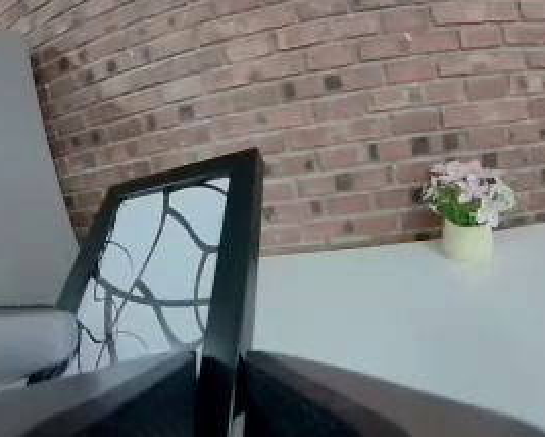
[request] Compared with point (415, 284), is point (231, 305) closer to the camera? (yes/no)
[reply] Yes
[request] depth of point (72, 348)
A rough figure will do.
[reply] Roughly 5 inches
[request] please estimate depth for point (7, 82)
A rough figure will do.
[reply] Roughly 22 inches
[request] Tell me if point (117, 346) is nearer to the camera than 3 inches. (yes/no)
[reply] No
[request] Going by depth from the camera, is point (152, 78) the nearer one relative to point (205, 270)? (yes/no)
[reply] No
